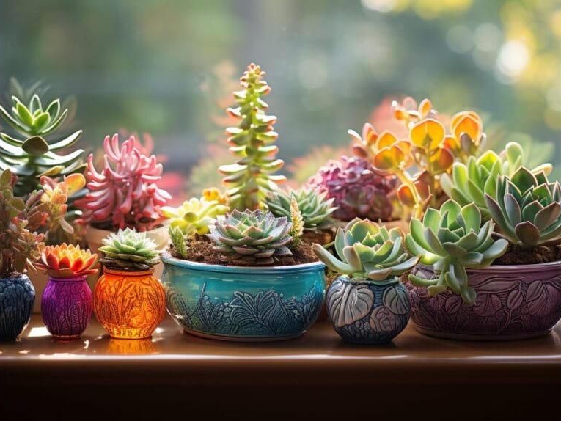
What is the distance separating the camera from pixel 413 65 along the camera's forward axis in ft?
3.99

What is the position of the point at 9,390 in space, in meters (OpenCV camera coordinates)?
(-0.35, 0.23, 0.99)

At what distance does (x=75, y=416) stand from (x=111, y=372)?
0.16 meters

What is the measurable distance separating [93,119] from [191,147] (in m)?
0.16

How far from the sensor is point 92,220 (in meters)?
1.11

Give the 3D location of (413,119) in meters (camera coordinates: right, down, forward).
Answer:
(0.20, -0.13, 1.11)

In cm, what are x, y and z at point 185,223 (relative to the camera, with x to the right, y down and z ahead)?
(-13, 2, 106)

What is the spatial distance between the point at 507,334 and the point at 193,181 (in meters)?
0.55

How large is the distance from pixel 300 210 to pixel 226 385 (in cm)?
27

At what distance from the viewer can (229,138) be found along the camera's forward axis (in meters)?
1.08

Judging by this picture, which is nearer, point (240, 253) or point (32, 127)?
point (240, 253)

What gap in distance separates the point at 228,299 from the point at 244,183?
22 centimetres

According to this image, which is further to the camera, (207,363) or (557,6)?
(557,6)

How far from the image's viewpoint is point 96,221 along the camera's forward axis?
3.67 feet

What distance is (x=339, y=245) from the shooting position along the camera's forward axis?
940 mm

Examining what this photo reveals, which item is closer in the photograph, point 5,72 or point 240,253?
point 240,253

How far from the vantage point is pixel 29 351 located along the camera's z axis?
3.01ft

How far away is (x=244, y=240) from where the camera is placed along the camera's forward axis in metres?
0.93

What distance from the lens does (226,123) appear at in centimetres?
122

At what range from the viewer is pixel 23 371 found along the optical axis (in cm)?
87

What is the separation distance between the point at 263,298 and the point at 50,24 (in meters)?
0.59
